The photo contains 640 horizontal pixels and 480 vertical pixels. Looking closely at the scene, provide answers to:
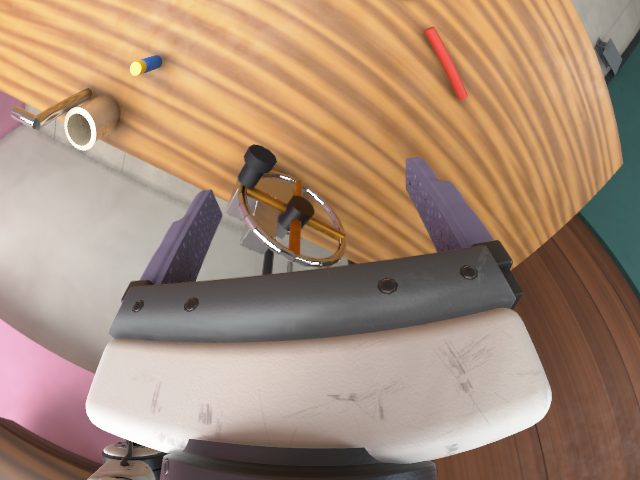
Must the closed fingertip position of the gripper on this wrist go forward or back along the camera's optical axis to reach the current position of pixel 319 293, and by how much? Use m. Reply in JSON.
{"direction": "back", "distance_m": 0.087}

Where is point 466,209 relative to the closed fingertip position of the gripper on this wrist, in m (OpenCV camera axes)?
(0.065, 0.018, -0.054)

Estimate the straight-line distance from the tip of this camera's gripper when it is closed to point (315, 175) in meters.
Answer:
0.307

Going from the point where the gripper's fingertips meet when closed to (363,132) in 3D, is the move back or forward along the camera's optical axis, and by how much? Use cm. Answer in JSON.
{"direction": "forward", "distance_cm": 24.5}

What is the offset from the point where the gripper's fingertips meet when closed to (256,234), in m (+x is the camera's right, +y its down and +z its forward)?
(-0.041, 0.026, 0.052)

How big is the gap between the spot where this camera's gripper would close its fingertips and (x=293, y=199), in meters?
0.093

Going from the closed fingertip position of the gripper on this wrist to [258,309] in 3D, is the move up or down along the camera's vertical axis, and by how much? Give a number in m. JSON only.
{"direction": "down", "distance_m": 0.046}

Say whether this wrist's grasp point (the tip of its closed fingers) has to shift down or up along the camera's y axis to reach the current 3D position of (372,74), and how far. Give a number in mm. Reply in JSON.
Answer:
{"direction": "up", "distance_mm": 205}

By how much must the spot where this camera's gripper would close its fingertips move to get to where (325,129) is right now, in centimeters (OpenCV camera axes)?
(1.5, -13.9, 24.1)

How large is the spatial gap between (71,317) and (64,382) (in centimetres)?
34.3

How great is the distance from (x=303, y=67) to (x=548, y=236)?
74.3 cm

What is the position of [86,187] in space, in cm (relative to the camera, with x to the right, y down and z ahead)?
(-126.8, -28.5, 106.7)

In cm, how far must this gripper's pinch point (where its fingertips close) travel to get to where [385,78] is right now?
29.2

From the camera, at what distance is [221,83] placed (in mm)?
329

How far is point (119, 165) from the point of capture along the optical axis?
1248 mm

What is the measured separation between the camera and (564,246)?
105.6cm

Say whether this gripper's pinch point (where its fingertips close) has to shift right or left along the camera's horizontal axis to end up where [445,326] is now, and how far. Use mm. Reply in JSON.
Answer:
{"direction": "right", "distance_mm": 32}

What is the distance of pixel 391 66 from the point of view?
322 mm

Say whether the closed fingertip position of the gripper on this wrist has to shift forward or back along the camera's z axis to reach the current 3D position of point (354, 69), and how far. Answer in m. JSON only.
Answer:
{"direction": "forward", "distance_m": 0.177}

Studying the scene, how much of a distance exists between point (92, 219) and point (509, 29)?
1626mm
